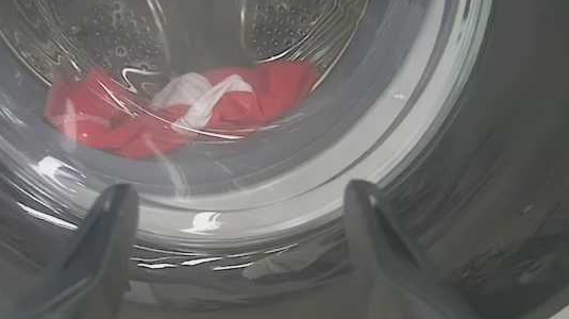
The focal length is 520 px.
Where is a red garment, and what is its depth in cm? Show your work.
Location: (99, 115)
Edge pixels: (45, 116), (291, 107)
Apparent size = √((291 − 45)² + (116 − 107)²) = 246 px
Physical size ≈ 18.5 cm
Distance = focal length × physical size / apparent size = 520 × 18.5 / 246 = 39.1 cm
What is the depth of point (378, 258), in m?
0.079
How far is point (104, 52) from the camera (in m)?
0.397
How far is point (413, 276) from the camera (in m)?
0.073
